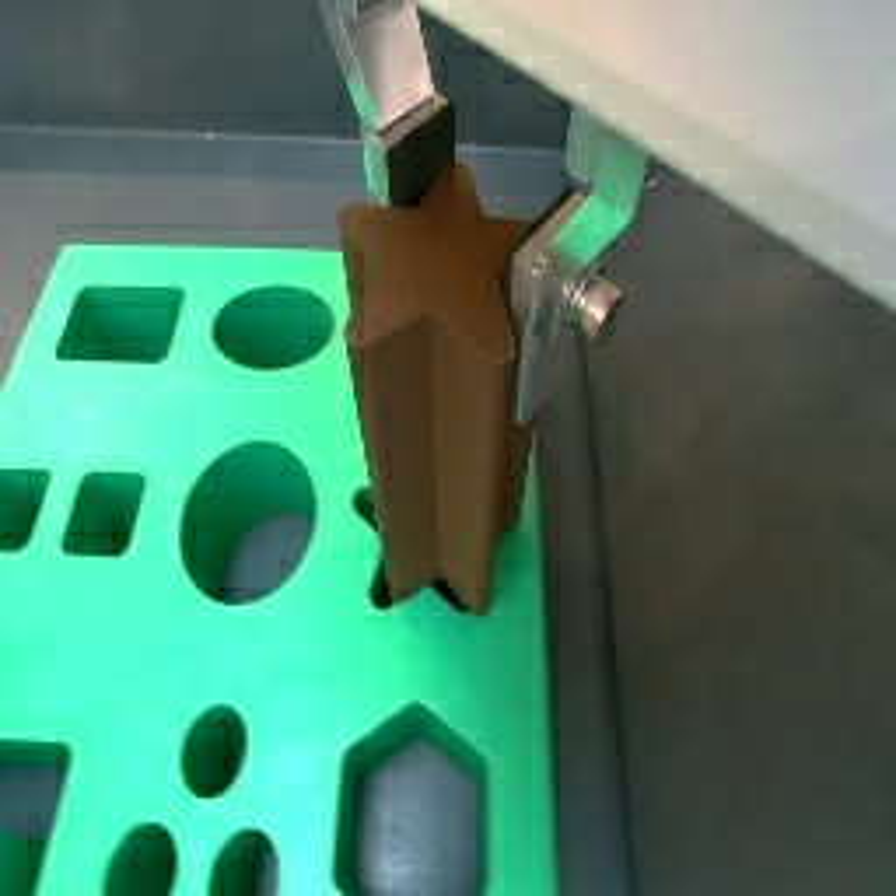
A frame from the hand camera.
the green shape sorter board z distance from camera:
23.2 cm
